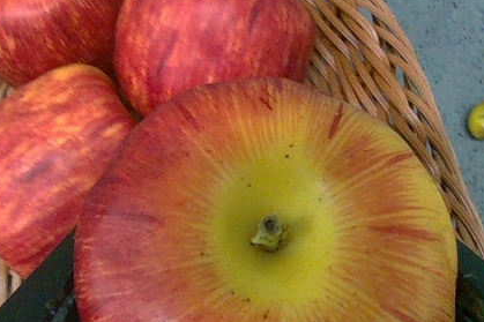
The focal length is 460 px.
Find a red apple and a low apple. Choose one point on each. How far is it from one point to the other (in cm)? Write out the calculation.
Red apple: pixel (198, 23), depth ≈ 13.9 cm
Low apple: pixel (31, 156), depth ≈ 12.9 cm
Difference in the image plane ≈ 6.1 cm
Depth difference = 13.9 − 12.9 = 1.0 cm
Distance = √(difference in the image plane² + depth difference²) = √(6.1² + 1.0²) = 6.2 cm
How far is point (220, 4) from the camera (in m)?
0.139
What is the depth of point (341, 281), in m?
0.066
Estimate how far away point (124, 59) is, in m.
0.151
